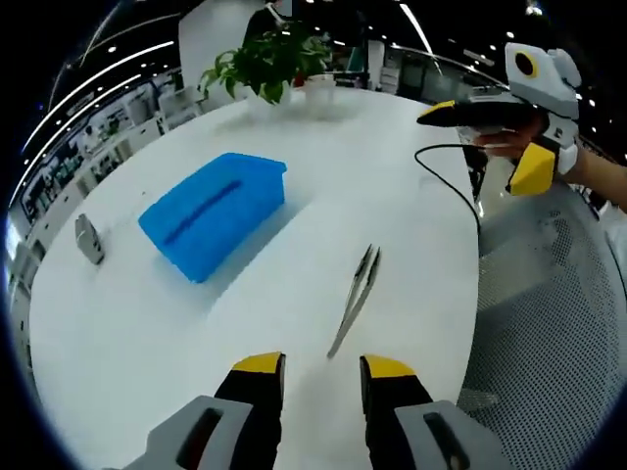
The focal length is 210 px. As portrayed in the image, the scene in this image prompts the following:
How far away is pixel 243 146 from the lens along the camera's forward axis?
38.9 cm

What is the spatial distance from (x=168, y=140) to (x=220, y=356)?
0.798m

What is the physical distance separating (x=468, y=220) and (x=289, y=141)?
38.0 cm

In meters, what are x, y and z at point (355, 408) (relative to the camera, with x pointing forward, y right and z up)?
(0.124, 0.022, -0.117)

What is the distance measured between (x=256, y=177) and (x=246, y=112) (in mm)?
619

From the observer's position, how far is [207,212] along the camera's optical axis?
0.806ft

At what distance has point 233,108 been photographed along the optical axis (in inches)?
28.53

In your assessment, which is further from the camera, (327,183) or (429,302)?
(327,183)

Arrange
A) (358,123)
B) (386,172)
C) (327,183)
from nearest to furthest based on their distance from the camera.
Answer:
(327,183) → (386,172) → (358,123)

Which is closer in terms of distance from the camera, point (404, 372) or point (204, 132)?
point (404, 372)

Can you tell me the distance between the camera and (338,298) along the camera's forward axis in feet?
0.600

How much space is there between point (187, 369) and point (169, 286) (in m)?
0.096

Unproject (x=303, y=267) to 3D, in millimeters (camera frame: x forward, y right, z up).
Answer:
(202, -22, -13)

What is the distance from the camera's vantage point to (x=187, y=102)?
5.062 feet

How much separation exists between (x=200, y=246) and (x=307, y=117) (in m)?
0.545

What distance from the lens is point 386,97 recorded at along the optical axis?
3.194 feet

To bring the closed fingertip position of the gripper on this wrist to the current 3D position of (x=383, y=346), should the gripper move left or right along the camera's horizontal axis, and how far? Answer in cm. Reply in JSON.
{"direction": "right", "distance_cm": 4.5}

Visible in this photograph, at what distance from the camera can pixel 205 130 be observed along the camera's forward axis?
1.681ft

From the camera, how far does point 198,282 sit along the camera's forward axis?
0.180 metres

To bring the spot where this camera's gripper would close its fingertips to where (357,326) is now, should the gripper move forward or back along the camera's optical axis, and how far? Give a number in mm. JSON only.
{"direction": "forward", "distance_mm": 52}

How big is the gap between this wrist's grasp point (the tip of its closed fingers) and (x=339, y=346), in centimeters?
4.4

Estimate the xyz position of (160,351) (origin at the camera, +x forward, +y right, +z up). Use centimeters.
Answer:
(13.5, -16.0, -9.3)

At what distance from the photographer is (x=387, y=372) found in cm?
8.2

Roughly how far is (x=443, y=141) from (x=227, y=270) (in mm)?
653

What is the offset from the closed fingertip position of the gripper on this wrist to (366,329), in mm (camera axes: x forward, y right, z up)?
(50, 31, -5)

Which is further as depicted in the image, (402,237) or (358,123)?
(358,123)

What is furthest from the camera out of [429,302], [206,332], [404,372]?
[429,302]
